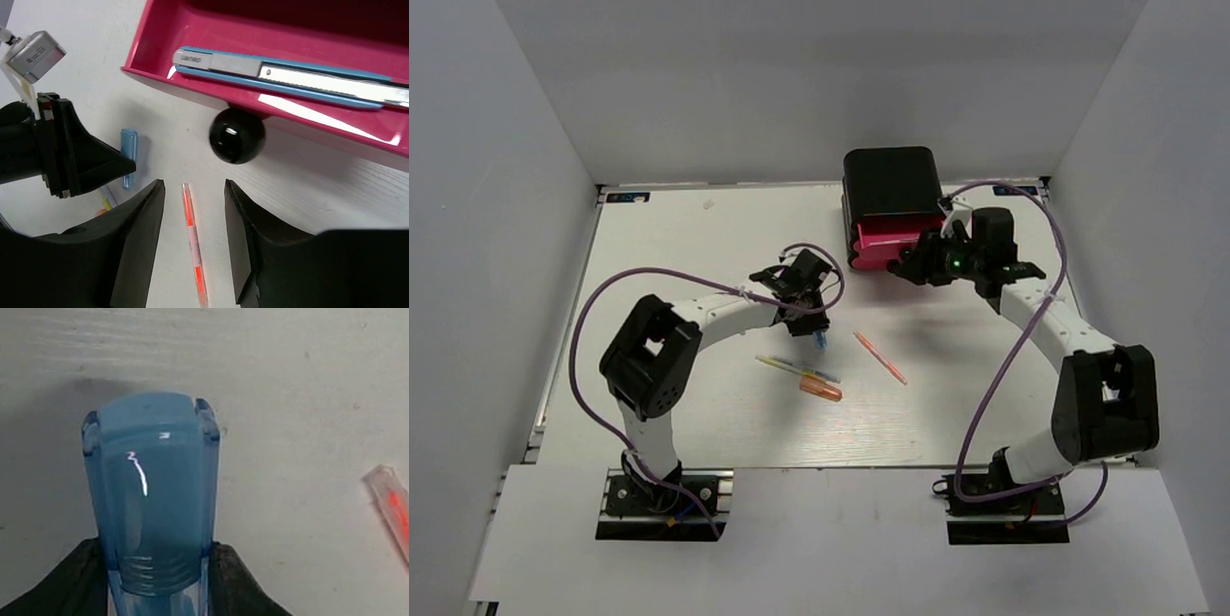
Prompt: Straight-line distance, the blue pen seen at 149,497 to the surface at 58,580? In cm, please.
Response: That's roughly 2.4 cm.

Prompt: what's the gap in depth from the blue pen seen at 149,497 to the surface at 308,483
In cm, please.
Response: Depth difference is 6.4 cm.

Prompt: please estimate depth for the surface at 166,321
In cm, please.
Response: The camera is 15.3 cm from the surface at 166,321.

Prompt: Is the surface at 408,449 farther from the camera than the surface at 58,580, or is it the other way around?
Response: The surface at 408,449 is the more distant one.

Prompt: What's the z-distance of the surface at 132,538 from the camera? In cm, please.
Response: 12.8 cm or so.

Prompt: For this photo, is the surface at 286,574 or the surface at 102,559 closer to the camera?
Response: The closer one is the surface at 102,559.

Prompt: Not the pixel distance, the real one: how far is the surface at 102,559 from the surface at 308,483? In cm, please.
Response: The distance is about 7.7 cm.

